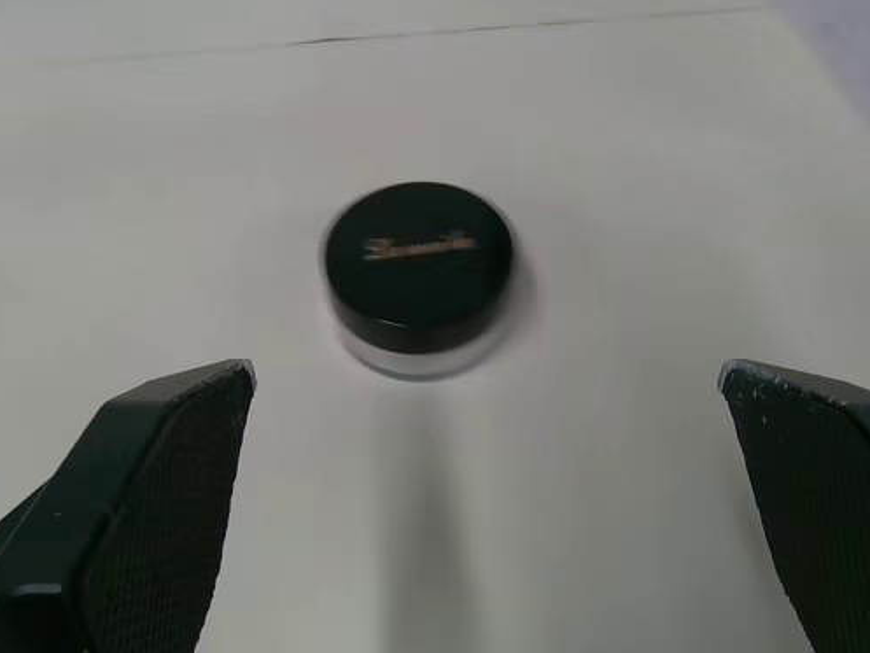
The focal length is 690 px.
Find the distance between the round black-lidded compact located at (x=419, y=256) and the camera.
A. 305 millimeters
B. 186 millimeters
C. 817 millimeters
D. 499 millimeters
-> B. 186 millimeters
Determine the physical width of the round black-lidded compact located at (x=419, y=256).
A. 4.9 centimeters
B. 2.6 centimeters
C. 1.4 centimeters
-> A. 4.9 centimeters
